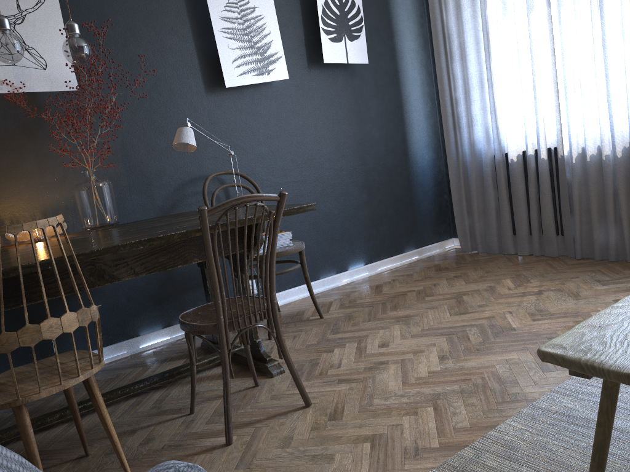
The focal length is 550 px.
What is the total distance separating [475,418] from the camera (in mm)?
1755

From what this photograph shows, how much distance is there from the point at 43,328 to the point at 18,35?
1762 millimetres

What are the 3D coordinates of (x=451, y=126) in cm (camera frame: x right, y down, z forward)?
(105, -91, 419)

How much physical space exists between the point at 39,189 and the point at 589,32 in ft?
10.6

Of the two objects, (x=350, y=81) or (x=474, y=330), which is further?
(x=350, y=81)

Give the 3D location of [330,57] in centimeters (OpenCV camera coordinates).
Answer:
(10, -126, 367)

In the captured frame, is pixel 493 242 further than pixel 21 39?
Yes

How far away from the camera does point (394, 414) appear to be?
1.87 m

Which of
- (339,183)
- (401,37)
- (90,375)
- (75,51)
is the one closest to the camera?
(90,375)

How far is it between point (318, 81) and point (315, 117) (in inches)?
9.7

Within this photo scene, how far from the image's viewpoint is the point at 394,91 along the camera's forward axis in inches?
165

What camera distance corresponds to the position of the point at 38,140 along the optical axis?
2.74 m

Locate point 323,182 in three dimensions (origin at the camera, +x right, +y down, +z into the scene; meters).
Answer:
(0.06, -0.44, 3.81)

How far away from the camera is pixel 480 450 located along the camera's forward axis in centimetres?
157

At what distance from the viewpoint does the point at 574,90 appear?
11.0ft

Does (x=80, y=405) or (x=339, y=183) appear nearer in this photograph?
(x=80, y=405)

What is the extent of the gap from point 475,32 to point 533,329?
2.35 m

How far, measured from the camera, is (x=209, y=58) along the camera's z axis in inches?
129

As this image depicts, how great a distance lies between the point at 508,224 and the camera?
3.96 meters

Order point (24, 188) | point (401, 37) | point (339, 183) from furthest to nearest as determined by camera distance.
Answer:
point (401, 37) > point (339, 183) > point (24, 188)

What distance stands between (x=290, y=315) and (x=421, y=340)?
998 millimetres

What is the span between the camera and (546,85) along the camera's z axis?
11.7 feet

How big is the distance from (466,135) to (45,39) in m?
2.83
